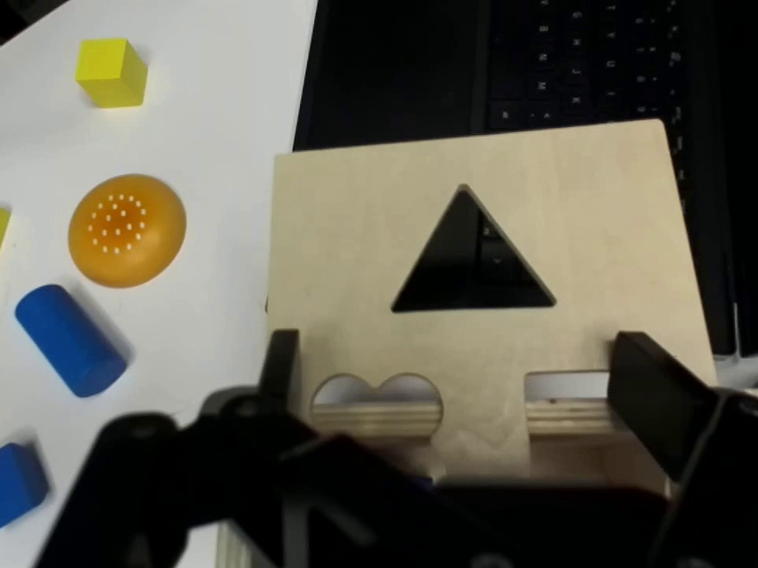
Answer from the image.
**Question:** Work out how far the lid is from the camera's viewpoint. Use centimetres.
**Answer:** approximately 17.8 cm

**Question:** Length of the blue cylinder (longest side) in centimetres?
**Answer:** approximately 6.6 cm

